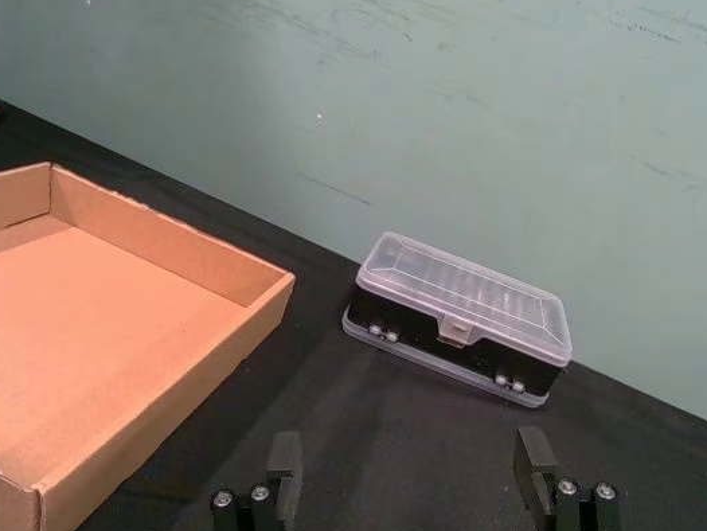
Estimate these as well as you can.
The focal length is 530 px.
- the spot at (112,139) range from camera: 87.4 centimetres
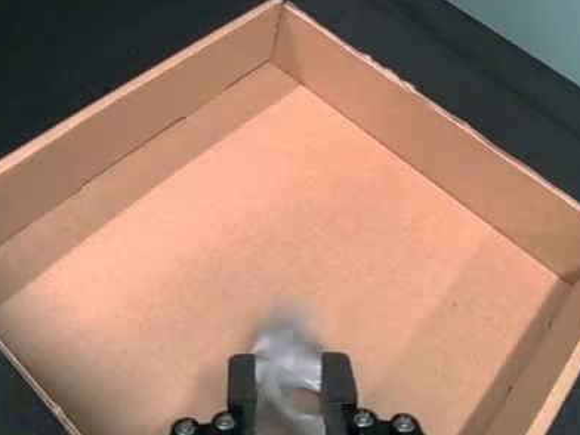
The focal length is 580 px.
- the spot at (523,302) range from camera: 26.9 centimetres
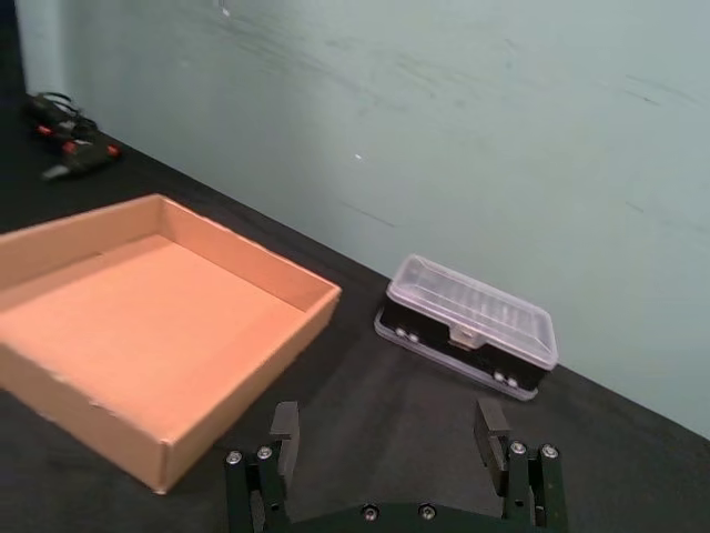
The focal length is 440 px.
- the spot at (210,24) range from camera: 78.5 centimetres
